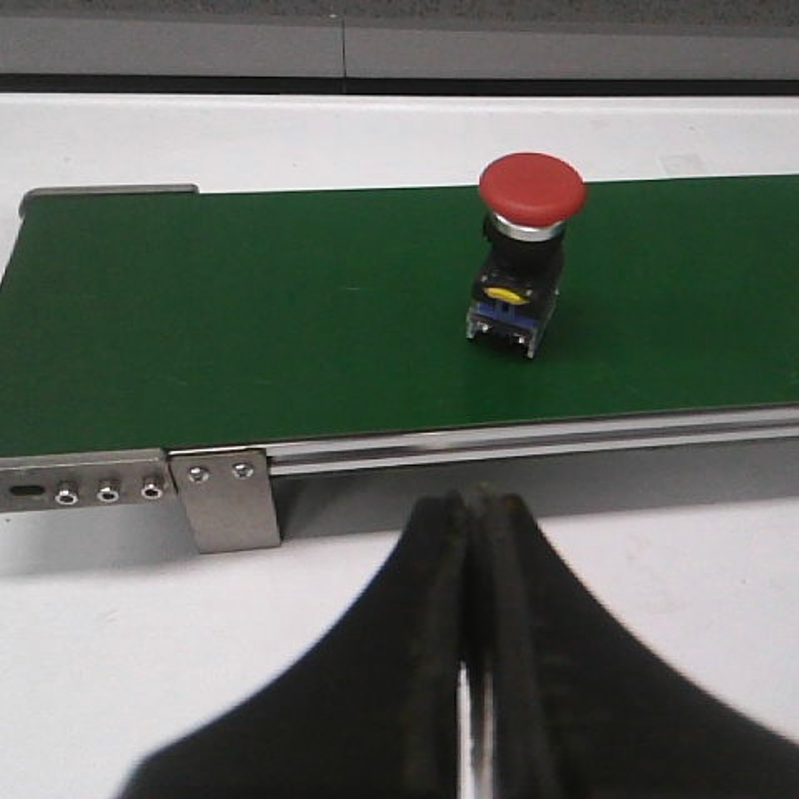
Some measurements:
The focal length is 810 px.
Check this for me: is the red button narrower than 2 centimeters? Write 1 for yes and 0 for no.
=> 0
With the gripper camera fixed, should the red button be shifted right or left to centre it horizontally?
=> left
